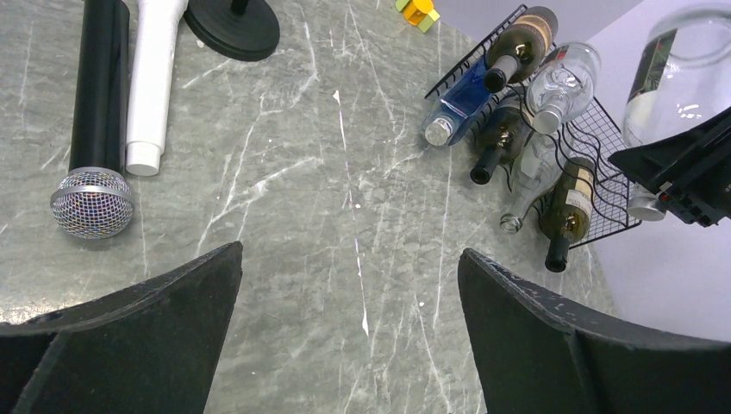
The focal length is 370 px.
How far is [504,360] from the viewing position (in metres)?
0.101

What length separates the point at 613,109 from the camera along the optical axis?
81.2cm

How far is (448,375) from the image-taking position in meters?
0.438

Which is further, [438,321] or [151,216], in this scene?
[438,321]

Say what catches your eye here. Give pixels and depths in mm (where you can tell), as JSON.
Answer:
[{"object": "blue bottle", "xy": [457, 99], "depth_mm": 563}, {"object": "held bottle", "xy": [681, 69], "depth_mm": 400}, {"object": "rack", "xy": [603, 147]}]

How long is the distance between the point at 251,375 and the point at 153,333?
0.866 ft

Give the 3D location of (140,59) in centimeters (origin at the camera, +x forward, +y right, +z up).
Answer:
(34.0, -20.6, 13.8)

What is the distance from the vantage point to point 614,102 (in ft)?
2.670

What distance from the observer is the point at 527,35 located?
51.1cm

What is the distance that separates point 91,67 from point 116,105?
3.8cm

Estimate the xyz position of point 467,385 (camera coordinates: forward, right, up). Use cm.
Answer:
(44.9, 12.5, -21.3)

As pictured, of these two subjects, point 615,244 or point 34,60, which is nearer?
point 34,60

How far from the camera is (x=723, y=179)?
0.324m

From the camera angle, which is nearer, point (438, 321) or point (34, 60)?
point (34, 60)

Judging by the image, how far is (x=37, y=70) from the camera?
0.316 m

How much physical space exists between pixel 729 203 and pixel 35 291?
564 mm

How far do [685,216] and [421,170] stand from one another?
307mm

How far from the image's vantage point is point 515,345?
94mm
